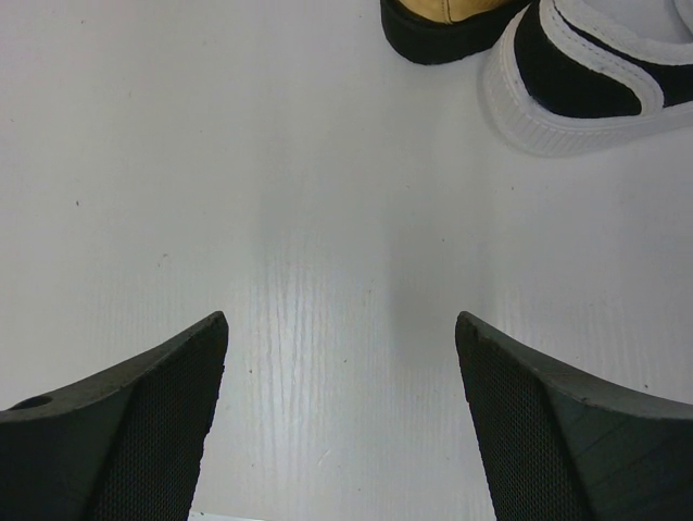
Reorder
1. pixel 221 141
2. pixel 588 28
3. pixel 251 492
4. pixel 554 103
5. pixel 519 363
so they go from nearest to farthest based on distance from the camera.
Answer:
pixel 519 363 → pixel 588 28 → pixel 554 103 → pixel 251 492 → pixel 221 141

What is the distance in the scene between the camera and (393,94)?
26.0 centimetres

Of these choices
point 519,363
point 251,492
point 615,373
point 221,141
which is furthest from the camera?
point 221,141

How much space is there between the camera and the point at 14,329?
30.7 cm

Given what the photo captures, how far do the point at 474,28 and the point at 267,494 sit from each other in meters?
0.294

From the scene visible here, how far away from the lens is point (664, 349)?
0.220 meters

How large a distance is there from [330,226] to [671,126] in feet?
0.633

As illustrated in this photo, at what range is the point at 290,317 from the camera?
0.863 ft

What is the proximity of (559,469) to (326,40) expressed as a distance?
270 mm

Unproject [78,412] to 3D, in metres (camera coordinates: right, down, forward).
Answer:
(-0.043, 0.024, 0.067)

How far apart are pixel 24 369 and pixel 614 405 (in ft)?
1.204

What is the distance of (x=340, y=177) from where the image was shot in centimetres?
26.3

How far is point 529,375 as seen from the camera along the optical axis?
0.289ft

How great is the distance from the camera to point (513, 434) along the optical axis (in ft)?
0.318

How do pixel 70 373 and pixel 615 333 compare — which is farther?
pixel 70 373

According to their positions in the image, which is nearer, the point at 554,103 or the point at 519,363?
the point at 519,363

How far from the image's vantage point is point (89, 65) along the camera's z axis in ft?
1.017

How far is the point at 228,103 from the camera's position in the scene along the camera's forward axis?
0.929 ft

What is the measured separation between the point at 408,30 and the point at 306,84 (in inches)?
2.89

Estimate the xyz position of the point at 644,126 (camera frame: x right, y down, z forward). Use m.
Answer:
(0.145, -0.065, 0.205)

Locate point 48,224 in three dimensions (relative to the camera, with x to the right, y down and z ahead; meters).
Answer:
(-0.219, -0.026, 0.307)

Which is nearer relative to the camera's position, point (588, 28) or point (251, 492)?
point (588, 28)

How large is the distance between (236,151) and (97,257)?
0.125 metres
